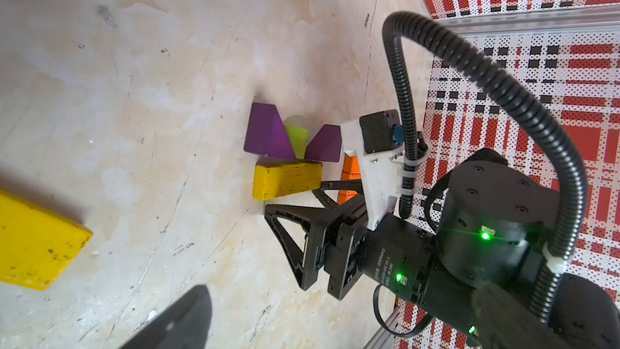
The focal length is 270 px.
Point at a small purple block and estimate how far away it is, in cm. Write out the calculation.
Location: (266, 142)
Endpoints: (269, 156), (277, 111)
Apparent size = sqrt((277 - 269)^2 + (156 - 111)^2) = 46 px
True size ≈ 3.7 cm
Distance = focal length * true size / apparent size = 270 * 3.7 / 46 = 21.7 cm
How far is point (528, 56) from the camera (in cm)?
65.6
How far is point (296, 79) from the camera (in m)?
0.29
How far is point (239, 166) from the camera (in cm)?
23.8
